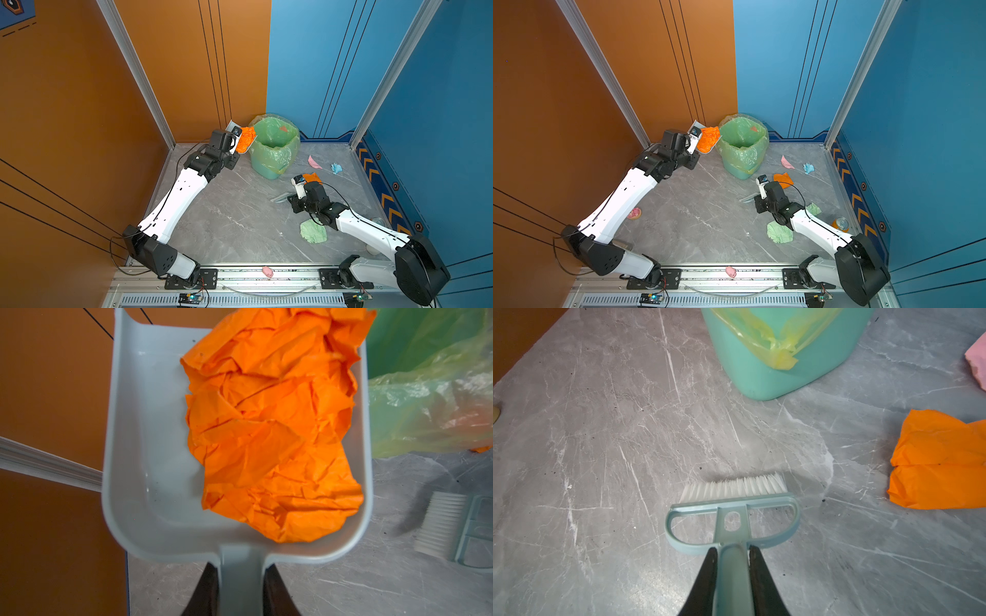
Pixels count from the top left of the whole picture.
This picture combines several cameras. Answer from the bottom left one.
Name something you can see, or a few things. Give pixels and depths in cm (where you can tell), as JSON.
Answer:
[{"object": "crumpled orange paper scrap", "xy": [266, 428], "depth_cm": 8.1}, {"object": "lined bin", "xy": [427, 401], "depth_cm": 13.2}, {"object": "dustpan", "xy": [149, 468]}]

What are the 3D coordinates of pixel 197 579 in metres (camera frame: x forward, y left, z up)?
(0.396, 0.100, -0.259)

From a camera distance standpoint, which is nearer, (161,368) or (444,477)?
(161,368)

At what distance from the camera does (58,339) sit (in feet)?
0.941

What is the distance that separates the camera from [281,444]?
7.8cm

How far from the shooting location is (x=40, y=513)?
1.292ft

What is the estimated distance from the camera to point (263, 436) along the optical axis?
3.18 inches

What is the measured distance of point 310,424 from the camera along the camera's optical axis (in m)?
0.085

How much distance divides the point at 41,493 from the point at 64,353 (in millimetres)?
321

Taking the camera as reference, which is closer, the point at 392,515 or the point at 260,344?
the point at 260,344

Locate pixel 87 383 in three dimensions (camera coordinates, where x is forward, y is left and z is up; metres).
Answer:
(0.350, 0.311, 0.143)

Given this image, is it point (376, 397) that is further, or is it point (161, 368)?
point (376, 397)

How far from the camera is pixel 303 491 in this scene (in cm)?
8.2

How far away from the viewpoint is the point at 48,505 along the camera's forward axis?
1.359ft

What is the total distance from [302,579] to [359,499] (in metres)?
0.325

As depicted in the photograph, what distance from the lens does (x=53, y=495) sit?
43.2 cm

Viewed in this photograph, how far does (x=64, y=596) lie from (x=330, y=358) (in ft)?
1.939

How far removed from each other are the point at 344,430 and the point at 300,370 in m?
0.037
